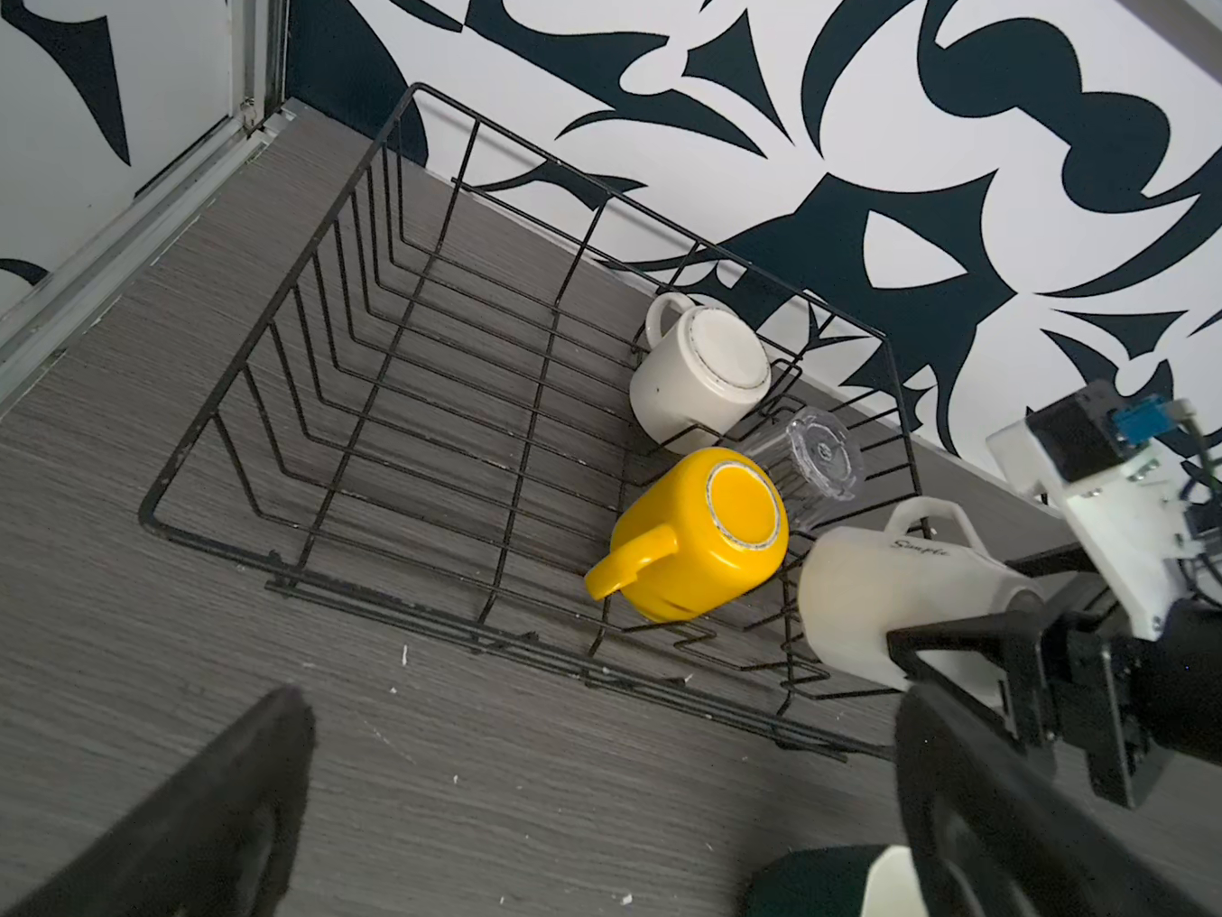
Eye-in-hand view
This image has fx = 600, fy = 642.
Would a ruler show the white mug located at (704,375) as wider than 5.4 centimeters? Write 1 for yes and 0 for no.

1

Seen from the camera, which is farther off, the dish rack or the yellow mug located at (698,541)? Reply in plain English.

It would be the dish rack.

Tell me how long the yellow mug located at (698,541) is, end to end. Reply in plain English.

It's about 11.1 centimeters long.

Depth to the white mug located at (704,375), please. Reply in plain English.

Around 42.6 centimeters.

